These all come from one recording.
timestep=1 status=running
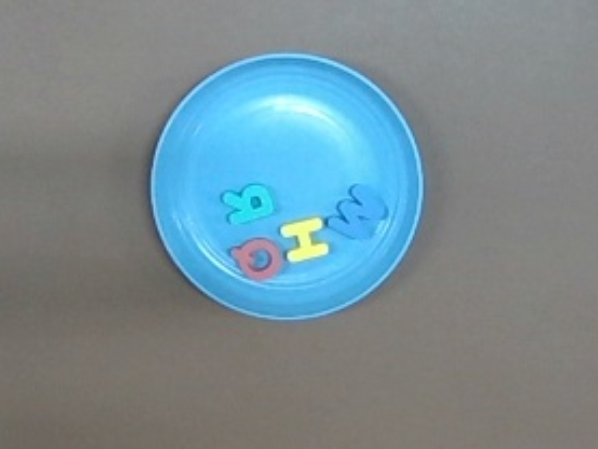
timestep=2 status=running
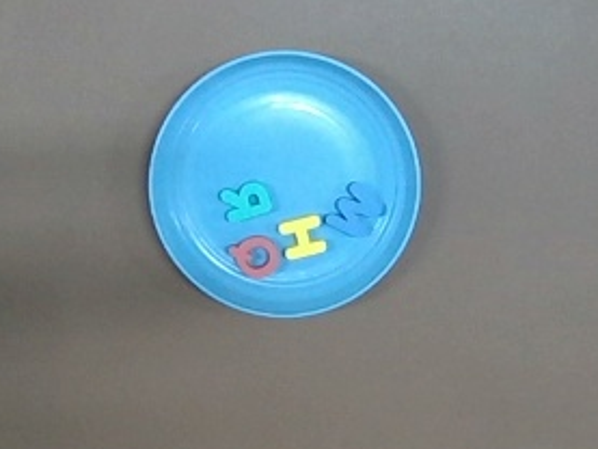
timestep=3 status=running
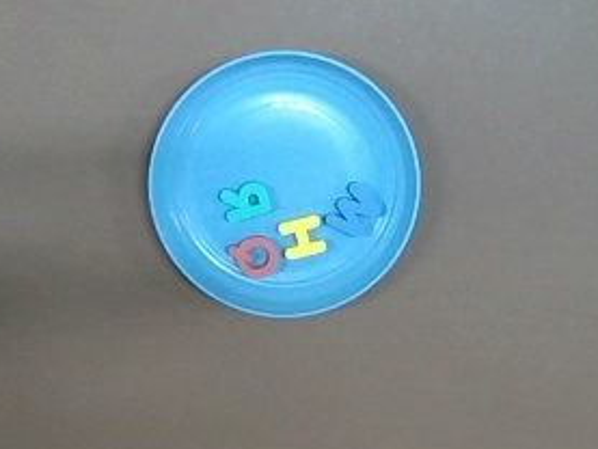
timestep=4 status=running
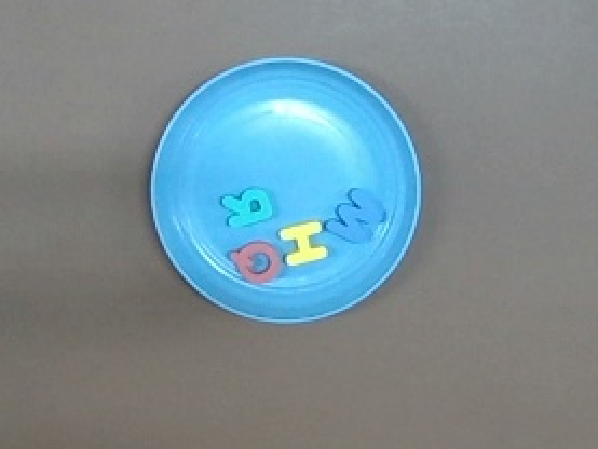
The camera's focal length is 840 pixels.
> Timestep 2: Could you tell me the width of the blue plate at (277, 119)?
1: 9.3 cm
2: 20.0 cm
2
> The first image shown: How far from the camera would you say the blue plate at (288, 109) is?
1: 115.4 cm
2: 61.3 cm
2
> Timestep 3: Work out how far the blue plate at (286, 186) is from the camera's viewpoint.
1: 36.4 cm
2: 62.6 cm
2
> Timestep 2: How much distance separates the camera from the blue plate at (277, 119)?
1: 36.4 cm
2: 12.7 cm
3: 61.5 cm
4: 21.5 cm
3
